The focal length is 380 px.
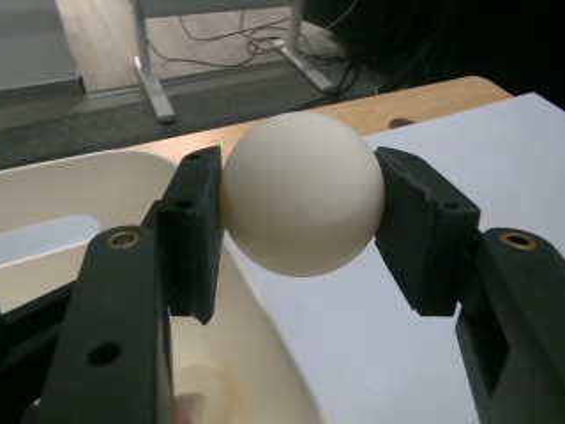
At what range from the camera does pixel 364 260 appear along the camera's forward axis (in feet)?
1.15

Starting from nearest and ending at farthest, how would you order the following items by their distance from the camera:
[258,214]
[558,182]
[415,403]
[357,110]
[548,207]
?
[258,214]
[415,403]
[548,207]
[558,182]
[357,110]

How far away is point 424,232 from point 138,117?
1.70m

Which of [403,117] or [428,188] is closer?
[428,188]

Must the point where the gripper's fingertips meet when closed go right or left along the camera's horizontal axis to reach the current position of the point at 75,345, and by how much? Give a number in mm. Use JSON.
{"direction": "left", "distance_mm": 31}

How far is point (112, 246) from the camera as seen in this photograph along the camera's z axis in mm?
74

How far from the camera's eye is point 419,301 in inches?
3.53

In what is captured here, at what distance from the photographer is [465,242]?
83mm

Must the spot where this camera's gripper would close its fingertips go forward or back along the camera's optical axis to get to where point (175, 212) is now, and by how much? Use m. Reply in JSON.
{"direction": "back", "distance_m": 0.029}

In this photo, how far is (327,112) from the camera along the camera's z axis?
556 mm

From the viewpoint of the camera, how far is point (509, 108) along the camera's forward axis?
0.58 meters

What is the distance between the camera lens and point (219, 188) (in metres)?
0.10

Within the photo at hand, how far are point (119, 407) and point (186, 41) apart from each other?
7.737 feet

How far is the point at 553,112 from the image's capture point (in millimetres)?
591

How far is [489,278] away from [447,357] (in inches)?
10.33

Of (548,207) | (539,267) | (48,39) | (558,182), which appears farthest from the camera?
(48,39)

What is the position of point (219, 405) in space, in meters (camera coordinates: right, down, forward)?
(-0.041, 0.126, 0.247)

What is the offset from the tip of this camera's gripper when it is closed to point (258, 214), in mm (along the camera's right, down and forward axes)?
(-8, 5, -9)

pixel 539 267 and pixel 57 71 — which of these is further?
pixel 57 71

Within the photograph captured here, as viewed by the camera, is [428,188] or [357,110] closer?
[428,188]

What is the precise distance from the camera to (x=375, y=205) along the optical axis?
0.10 m

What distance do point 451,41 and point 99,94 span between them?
1501mm

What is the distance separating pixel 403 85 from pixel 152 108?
1.10 metres

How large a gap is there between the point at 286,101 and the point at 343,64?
1.823 ft

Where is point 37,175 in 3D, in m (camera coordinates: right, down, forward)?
(-0.120, -0.018, 0.184)

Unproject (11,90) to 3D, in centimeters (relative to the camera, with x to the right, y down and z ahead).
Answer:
(-112.1, -50.0, 154.5)

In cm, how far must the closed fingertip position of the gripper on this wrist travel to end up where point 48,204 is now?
15.3
